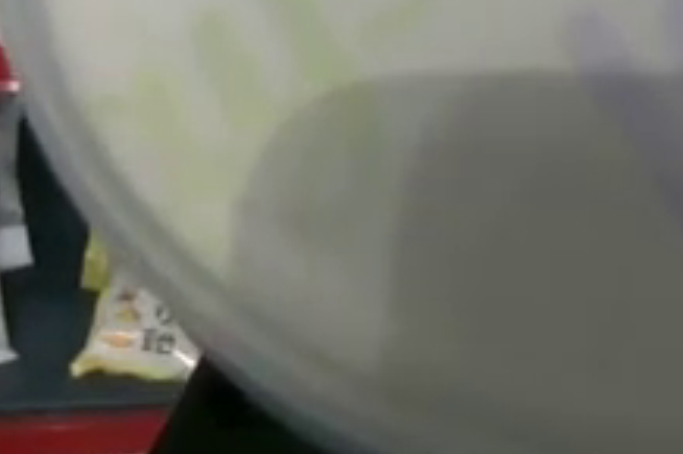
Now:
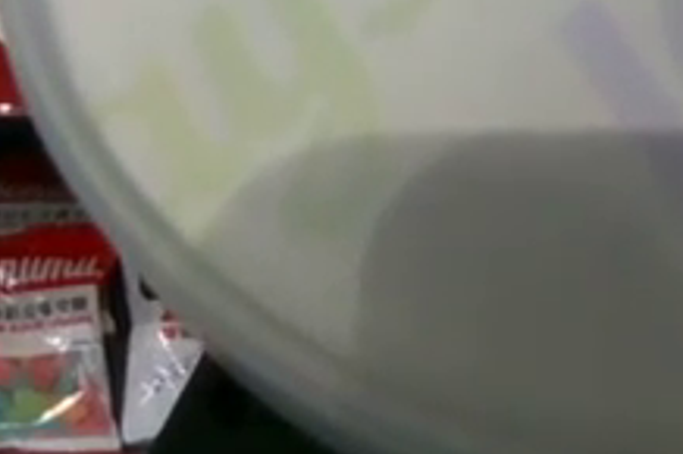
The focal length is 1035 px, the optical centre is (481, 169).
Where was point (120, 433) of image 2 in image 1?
out of view
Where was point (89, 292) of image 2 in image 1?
out of view
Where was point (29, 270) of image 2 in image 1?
out of view
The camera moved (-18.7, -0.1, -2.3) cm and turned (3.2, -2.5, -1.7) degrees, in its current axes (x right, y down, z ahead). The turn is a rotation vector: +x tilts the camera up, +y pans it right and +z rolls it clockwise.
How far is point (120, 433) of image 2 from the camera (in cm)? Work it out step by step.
Same point in image 1: out of view, so can't triangulate
Estimated depth ~ 74.4 cm
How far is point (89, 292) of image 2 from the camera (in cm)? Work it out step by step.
Same point in image 1: out of view, so can't triangulate
Estimated depth ~ 76.6 cm
